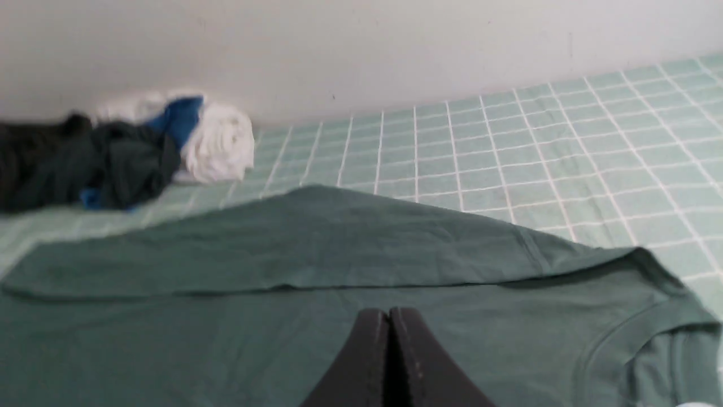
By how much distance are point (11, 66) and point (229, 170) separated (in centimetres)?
39.3

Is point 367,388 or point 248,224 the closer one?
point 367,388

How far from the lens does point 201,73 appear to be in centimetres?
78.4

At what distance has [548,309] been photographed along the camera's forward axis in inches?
16.43

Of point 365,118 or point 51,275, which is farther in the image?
point 365,118

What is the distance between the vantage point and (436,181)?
1.995 feet

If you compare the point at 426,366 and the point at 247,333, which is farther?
the point at 247,333

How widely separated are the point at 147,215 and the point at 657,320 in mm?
610

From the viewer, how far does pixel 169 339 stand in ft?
1.570

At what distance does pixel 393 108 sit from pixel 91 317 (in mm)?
503

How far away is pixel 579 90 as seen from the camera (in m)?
0.717

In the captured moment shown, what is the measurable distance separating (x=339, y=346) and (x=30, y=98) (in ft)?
2.351

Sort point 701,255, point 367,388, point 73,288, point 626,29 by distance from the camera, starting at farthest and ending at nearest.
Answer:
1. point 626,29
2. point 73,288
3. point 701,255
4. point 367,388

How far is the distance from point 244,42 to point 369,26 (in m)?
0.185

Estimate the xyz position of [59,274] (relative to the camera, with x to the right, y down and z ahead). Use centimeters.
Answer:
(-37.2, 7.3, 61.2)

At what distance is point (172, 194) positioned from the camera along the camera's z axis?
73.1 centimetres

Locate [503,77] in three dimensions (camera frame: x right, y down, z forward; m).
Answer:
(0.195, -0.202, 0.766)

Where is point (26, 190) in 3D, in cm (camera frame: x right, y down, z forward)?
(-48.6, -3.1, 72.4)

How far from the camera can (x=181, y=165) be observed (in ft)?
2.413

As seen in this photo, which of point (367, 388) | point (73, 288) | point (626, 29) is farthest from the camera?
point (626, 29)

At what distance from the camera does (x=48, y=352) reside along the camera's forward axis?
0.501 metres

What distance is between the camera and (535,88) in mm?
758

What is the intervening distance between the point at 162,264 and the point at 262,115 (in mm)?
332
